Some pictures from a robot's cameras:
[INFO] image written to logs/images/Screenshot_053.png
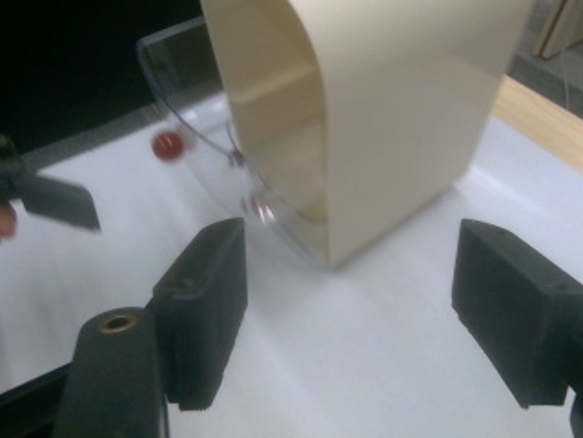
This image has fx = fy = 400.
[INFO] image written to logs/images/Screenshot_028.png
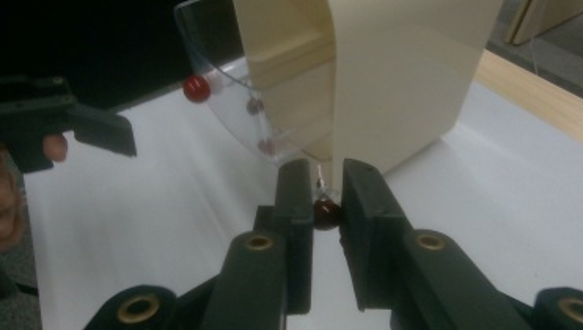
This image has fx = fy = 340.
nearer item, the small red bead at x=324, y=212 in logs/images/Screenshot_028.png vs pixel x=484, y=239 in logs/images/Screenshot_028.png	the small red bead at x=324, y=212 in logs/images/Screenshot_028.png
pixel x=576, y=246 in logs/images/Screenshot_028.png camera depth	27 cm
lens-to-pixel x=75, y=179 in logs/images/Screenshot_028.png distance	36 cm
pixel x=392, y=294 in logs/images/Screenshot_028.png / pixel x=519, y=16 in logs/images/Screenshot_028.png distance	184 cm
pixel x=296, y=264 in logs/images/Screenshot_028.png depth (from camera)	8 cm
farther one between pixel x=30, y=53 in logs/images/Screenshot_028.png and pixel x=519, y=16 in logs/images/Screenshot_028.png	pixel x=519, y=16 in logs/images/Screenshot_028.png
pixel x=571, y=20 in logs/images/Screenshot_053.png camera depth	144 cm
